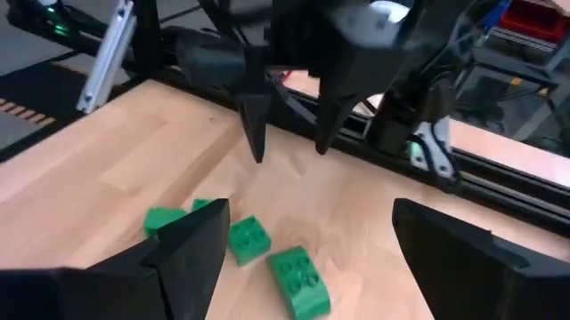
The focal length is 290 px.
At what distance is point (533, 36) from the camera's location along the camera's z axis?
2.617 meters

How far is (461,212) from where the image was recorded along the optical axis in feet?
1.146

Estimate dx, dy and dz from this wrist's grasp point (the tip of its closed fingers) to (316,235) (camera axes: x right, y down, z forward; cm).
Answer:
(1.9, 5.7, 18.3)

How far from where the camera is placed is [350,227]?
1.004 feet

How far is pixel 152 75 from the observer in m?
0.433

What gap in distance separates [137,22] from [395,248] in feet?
1.386

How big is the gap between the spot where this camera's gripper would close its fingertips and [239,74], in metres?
0.116

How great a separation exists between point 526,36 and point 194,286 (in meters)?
3.612

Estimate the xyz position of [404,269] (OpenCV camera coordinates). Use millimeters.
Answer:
(115, 107, 280)

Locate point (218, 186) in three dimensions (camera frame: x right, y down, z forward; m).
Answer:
(-0.076, 0.028, 0.316)

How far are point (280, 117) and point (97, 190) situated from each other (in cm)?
22.6

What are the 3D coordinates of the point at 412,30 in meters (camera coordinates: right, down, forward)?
(0.079, -0.083, 0.181)

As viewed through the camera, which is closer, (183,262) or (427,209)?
(183,262)

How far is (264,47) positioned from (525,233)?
37.2 centimetres

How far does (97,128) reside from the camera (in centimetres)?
35.0

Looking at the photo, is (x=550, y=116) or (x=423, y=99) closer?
(x=423, y=99)

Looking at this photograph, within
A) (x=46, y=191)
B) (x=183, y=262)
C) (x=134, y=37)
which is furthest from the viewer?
(x=134, y=37)

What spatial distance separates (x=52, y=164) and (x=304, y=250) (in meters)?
0.279

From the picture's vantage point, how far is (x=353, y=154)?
38.5cm

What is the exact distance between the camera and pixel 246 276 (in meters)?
0.250

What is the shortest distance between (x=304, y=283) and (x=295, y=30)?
19.4cm

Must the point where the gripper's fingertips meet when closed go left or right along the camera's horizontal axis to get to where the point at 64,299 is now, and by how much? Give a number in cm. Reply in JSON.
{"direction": "left", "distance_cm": 3.8}

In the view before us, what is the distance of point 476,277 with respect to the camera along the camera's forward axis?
67 millimetres

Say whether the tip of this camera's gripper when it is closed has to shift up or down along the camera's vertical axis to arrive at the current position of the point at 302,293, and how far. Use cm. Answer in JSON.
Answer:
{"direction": "down", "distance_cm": 8.9}

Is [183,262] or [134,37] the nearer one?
[183,262]

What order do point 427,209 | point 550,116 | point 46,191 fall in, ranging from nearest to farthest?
1. point 427,209
2. point 46,191
3. point 550,116

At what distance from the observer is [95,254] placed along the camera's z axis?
0.793 ft
